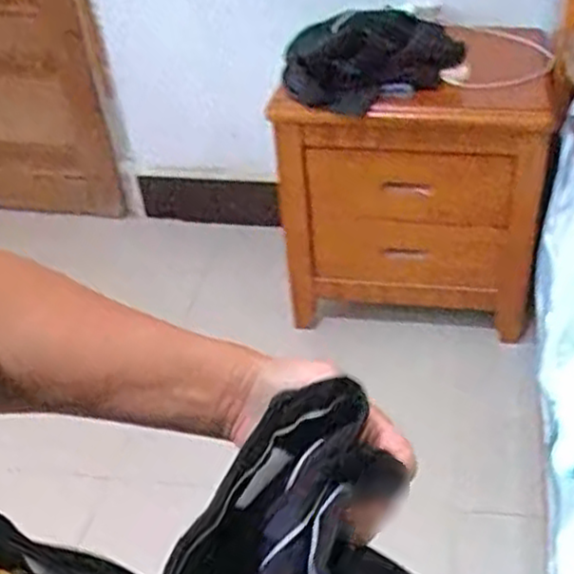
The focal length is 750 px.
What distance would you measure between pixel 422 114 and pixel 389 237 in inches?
10.85

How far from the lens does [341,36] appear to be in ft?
4.59

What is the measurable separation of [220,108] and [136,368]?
153.7 cm

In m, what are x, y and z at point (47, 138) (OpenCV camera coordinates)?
(-0.608, -0.376, 2.027)

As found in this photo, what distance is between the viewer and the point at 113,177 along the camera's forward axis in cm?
205.6

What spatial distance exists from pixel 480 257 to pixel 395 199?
20.3 cm

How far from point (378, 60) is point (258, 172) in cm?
60.6

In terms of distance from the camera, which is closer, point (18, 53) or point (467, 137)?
point (467, 137)

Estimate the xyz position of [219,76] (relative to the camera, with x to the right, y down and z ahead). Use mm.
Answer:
(-159, -505, 1881)

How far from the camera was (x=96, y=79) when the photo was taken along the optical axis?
6.418 ft

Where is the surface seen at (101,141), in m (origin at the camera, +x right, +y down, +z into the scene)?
(-0.474, -0.373, 2.033)

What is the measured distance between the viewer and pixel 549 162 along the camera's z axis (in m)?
1.37

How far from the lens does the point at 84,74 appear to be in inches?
77.16

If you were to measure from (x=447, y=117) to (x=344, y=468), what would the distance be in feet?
3.47

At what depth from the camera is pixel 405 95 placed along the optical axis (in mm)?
1327

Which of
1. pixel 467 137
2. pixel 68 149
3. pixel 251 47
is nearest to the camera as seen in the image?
pixel 467 137

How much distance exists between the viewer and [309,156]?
1410 mm

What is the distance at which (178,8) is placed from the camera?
184.4 cm

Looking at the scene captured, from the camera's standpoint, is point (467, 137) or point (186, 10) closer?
point (467, 137)

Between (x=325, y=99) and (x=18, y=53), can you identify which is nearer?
(x=325, y=99)

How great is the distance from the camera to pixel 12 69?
1.95m

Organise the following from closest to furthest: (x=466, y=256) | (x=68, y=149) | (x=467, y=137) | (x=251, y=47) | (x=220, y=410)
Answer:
(x=220, y=410)
(x=467, y=137)
(x=466, y=256)
(x=251, y=47)
(x=68, y=149)

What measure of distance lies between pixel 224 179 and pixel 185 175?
4.69 inches
